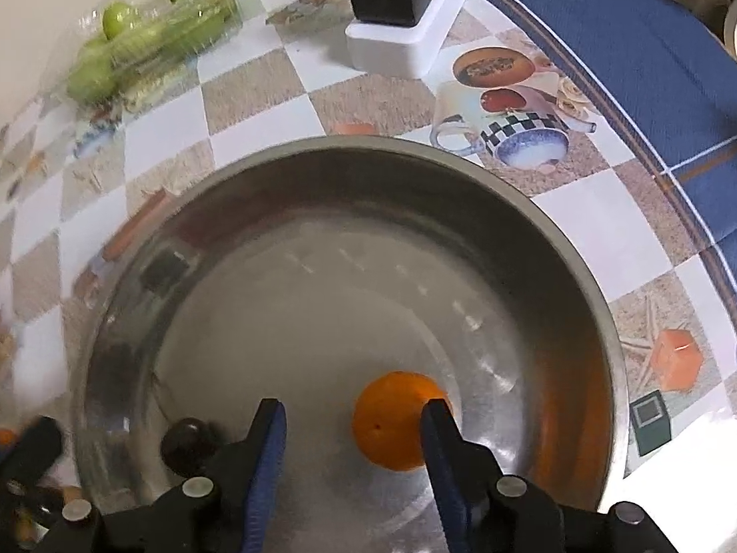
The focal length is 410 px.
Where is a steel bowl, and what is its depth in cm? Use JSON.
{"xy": [320, 267], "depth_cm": 18.6}
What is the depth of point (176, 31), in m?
0.229
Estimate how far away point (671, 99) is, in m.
0.175
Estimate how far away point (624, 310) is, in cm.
15.2
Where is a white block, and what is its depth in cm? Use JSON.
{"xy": [386, 50], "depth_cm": 19.8}
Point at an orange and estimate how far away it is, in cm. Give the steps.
Location: (386, 414)
Edges: (378, 463), (412, 373)
Span in pixels = √((412 − 378)² + (463 − 373)²) = 96 px
Actual span ≈ 3.4 cm
Distance from the camera = focal length × actual span ÷ span in pixels = 410 × 3.4 ÷ 96 = 14.5 cm
